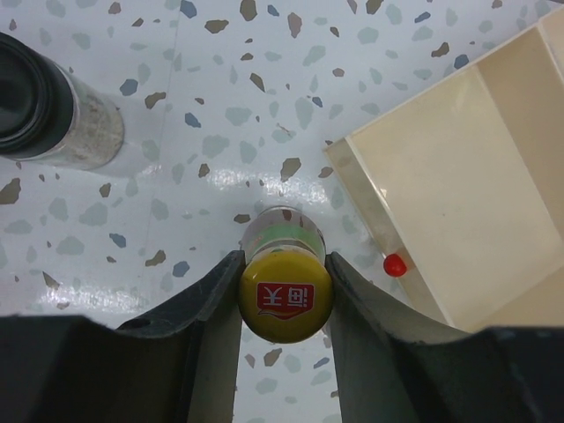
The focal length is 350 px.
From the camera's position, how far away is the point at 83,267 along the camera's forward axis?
28.8 centimetres

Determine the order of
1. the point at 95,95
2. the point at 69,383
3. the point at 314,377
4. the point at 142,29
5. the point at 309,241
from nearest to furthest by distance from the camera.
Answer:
the point at 69,383, the point at 309,241, the point at 95,95, the point at 142,29, the point at 314,377

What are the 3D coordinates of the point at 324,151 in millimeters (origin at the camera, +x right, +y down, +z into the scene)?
(31, -58, 305)

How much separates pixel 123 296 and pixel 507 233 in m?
0.357

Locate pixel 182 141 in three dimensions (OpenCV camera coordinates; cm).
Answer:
(-9.0, -6.4, 29.2)

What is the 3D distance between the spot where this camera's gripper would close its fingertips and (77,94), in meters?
0.165

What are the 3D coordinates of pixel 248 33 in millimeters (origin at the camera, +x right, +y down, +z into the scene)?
(-35, -156, 293)

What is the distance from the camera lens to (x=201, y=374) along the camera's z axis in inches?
2.77

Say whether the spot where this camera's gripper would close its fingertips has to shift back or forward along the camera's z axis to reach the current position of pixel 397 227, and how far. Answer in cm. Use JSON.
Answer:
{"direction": "forward", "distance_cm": 9.2}

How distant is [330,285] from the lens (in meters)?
0.121

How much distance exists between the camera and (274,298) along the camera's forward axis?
4.60 inches

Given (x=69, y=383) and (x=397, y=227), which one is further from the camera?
(x=397, y=227)

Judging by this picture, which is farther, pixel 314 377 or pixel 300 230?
pixel 314 377

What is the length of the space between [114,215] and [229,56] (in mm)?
165

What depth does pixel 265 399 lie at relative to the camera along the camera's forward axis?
316 mm

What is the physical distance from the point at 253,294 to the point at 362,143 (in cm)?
22.6

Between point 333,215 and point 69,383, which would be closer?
point 69,383

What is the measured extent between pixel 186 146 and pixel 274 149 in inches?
2.94

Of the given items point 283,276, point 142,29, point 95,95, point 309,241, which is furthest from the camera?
point 142,29

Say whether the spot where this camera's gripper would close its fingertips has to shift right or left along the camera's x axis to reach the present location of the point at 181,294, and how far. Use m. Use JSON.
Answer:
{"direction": "left", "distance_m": 0.028}

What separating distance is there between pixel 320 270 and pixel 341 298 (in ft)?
0.059

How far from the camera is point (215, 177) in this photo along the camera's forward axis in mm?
297

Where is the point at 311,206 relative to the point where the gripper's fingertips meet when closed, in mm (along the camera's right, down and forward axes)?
(21, -27, 160)

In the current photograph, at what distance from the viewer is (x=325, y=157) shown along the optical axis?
0.308 metres

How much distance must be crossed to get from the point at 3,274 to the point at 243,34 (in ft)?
0.924

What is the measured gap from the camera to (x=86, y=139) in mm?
229

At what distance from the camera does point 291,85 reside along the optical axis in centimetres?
30.0
